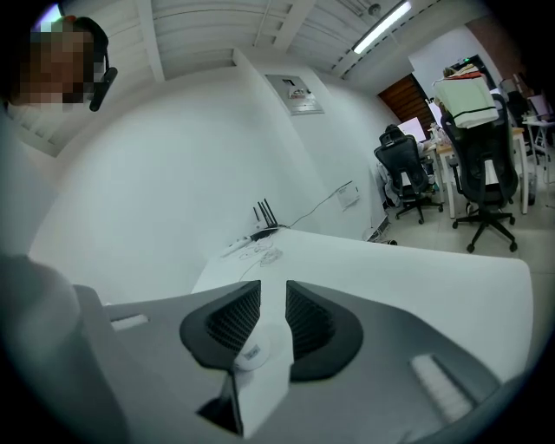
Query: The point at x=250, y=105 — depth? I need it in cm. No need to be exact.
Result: ~107 cm
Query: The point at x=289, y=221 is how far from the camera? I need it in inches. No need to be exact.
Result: ~46 in
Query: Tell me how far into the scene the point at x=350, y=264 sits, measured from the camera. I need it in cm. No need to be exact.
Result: ~26 cm
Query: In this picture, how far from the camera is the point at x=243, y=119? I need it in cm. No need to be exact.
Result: ~104 cm
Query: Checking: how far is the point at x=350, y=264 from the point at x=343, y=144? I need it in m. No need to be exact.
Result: ~1.39 m
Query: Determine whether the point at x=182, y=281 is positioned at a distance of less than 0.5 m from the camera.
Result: No
